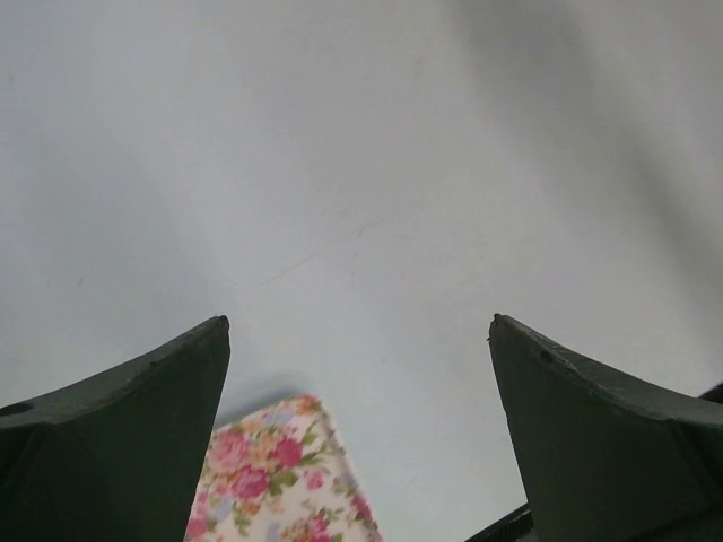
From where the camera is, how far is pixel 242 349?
373 millimetres

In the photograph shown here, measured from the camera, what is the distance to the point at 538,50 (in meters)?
0.417

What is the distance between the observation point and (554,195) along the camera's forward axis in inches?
16.67

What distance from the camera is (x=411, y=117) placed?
1.299 ft

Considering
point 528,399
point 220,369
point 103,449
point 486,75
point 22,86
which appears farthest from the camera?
point 486,75

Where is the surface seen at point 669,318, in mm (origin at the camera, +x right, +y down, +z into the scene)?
(314, 46, 451)

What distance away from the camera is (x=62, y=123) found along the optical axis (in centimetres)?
34.4

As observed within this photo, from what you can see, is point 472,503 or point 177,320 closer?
point 177,320

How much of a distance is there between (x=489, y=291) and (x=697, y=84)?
312mm

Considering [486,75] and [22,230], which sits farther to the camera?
[486,75]

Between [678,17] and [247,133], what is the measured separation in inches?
17.58

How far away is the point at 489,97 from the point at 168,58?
282 mm

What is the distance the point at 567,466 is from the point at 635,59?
1.592ft

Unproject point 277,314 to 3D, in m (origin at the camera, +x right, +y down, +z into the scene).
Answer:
(-0.075, 0.034, 0.378)

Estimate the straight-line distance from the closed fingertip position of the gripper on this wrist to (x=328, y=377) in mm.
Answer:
251

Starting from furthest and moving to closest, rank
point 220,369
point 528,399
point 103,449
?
point 220,369 → point 528,399 → point 103,449

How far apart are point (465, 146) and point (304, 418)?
284mm

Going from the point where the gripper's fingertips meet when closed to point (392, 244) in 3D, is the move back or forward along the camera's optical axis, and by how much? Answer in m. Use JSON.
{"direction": "forward", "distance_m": 0.246}

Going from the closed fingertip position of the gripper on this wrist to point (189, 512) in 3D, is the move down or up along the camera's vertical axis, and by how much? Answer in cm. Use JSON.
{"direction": "down", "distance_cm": 4.6}

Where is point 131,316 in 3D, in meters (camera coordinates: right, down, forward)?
(-0.190, 0.034, 0.357)

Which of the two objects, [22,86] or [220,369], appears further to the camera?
[22,86]

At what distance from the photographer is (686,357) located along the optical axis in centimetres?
45.7

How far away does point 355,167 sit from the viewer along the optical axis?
38.7 cm

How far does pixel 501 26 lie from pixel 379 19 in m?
0.117

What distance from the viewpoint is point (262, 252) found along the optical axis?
37.5 centimetres

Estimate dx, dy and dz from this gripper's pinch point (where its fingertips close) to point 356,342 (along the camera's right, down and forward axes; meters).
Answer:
(-0.006, 0.043, 0.242)

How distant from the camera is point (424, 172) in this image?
1.309 feet
